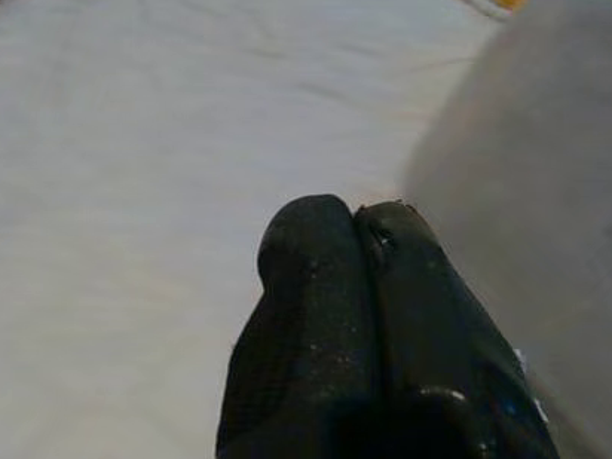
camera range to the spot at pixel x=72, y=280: 451 mm
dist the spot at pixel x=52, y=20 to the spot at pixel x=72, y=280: 588 mm
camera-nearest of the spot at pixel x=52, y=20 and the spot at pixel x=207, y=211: the spot at pixel x=207, y=211
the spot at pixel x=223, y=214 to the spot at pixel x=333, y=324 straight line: 447 mm
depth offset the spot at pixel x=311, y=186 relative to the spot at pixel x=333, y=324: 467 mm
